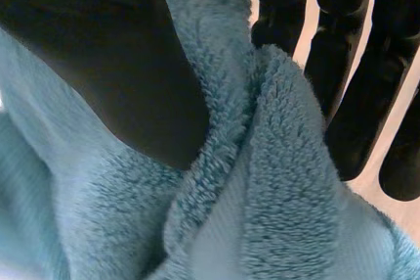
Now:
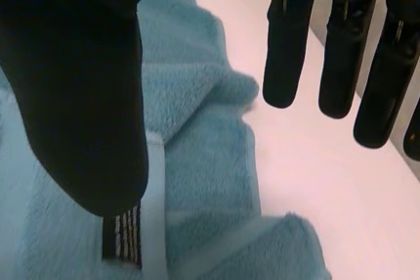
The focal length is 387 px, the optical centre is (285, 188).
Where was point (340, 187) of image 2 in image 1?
out of view
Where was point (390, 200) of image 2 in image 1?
out of view
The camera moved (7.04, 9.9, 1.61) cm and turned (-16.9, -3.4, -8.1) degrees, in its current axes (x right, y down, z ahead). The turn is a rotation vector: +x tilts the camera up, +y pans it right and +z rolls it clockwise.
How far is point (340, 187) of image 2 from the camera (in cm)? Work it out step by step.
Match in image 1: out of view, so can't triangulate
Depth by eye ≈ 51.4 cm
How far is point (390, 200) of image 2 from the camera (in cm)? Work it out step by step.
Match in image 1: out of view, so can't triangulate
Depth by eye ≈ 57.6 cm
